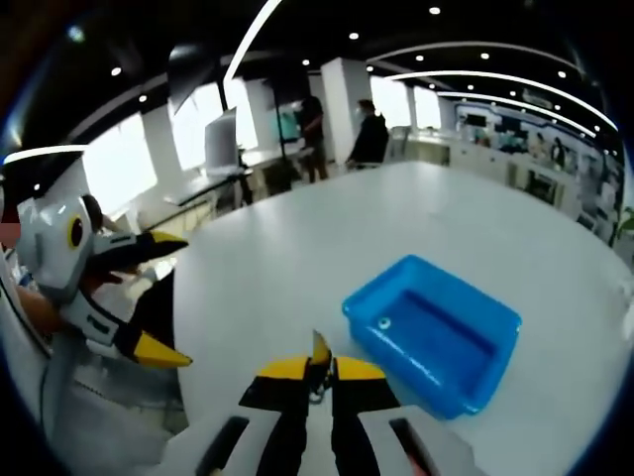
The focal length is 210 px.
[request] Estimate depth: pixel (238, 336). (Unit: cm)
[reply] Maybe 24.5 centimetres.
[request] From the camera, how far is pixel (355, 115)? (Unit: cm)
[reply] It's 303.5 centimetres away.
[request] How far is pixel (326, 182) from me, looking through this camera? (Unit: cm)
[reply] I'd estimate 75.7 centimetres.
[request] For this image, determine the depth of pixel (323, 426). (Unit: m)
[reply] 0.144 metres or so.
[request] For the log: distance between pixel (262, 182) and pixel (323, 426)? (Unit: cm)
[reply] The distance is about 270.9 centimetres.
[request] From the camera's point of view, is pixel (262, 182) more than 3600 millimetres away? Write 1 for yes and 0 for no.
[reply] 0
